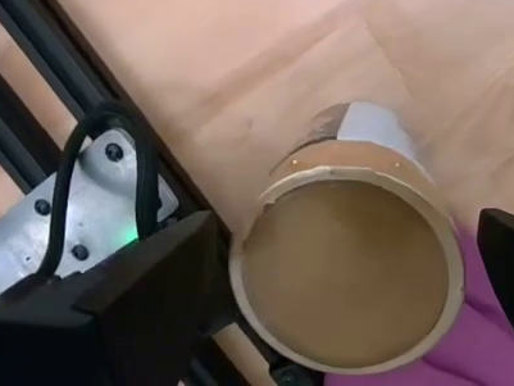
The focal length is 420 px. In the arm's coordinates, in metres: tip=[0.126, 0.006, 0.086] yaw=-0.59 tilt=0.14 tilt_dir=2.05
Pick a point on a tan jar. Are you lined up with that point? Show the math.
Tan jar: pixel (345, 251)
Where the gripper would land: (341, 231)
Gap right in the image ≈ 0.001 m
Gap up in the image ≈ -0.003 m
Image right, in the arm's axes = (cos(yaw), sin(yaw)) = (cos(-0.59), sin(-0.59)) = (0.831, -0.556)
Image up, in the arm's axes = (-sin(yaw), cos(yaw)) = (0.556, 0.831)
Move = gap right × image right + gap up × image up = 0.001 × (0.831, -0.556) + (-0.003) × (0.556, 0.831) = (-0.001, -0.003) m
Target = tip + move = (0.126, 0.006) + (-0.001, -0.003) = (0.125, 0.003) m
Distance to move = √((-0.001)² + (-0.003)²) = 0.003 m
Lined up (within 0.02 m)? 0.003 < 0.02, so yes
